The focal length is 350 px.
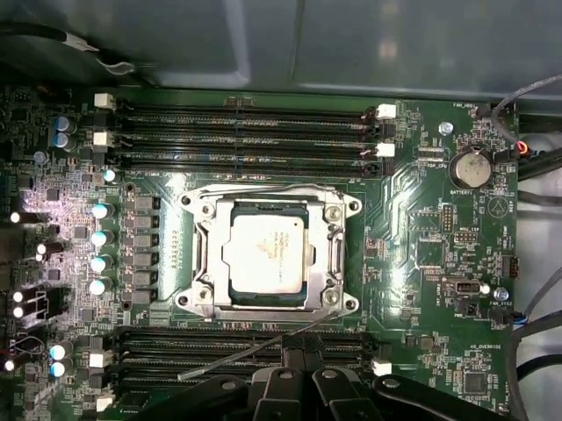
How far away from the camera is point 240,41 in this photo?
0.481ft

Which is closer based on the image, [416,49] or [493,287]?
[416,49]

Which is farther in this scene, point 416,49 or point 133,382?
point 133,382

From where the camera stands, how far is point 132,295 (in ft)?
0.61

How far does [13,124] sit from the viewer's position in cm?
19.2

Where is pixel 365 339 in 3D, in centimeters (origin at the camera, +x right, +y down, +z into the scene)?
(4.6, 6.8, 18.8)

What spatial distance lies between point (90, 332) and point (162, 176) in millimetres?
97

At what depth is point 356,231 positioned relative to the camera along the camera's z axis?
197 mm

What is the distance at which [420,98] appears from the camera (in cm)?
20.0

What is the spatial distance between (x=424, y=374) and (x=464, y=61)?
16.6 centimetres

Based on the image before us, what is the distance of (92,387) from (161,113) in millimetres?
148

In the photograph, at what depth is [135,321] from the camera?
194 millimetres

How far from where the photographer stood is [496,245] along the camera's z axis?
0.20 m

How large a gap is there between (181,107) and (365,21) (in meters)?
0.11

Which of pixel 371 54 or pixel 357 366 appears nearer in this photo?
pixel 371 54

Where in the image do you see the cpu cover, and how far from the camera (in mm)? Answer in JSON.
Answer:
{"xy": [320, 254], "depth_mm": 189}

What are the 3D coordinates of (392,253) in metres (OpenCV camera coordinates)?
(0.063, 0.021, 0.197)

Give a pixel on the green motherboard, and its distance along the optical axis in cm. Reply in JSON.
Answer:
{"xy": [421, 264], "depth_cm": 19.8}

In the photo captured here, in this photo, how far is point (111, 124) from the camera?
18.0 cm
